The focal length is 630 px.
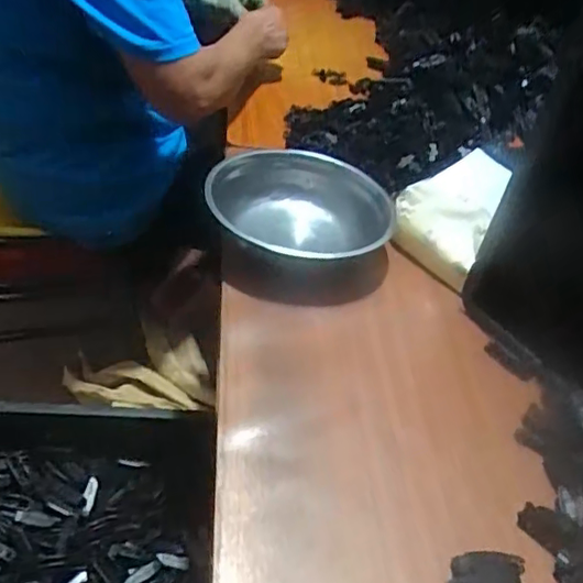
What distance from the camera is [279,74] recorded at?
3.791 feet

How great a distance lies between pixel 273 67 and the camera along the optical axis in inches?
44.49

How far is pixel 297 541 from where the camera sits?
0.447 meters

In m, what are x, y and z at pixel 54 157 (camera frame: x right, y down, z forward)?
(-0.347, -0.195, 0.918)

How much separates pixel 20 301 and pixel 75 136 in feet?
0.923

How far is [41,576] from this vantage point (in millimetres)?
761

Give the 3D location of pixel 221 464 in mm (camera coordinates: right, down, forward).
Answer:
(-54, 134, 487)

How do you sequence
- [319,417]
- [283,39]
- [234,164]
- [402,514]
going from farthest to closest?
[283,39] > [234,164] > [319,417] > [402,514]

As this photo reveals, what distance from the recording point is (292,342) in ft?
1.945

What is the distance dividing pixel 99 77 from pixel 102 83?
0.012 metres

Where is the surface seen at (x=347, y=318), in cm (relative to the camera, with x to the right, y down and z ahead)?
(5.6, 2.7, 64.2)

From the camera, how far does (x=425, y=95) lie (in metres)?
1.080

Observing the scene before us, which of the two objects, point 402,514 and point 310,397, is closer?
point 402,514

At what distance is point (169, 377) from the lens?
109.7cm

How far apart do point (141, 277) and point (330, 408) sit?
1.002m

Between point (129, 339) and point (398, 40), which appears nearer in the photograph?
point (129, 339)

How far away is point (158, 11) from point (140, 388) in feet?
1.977

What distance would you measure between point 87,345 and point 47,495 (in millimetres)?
320

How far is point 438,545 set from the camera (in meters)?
0.462

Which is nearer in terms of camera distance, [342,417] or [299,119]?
[342,417]

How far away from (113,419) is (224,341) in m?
0.374

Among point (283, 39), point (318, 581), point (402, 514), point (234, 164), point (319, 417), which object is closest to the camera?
point (318, 581)

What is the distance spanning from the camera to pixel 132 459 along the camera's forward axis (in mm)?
906
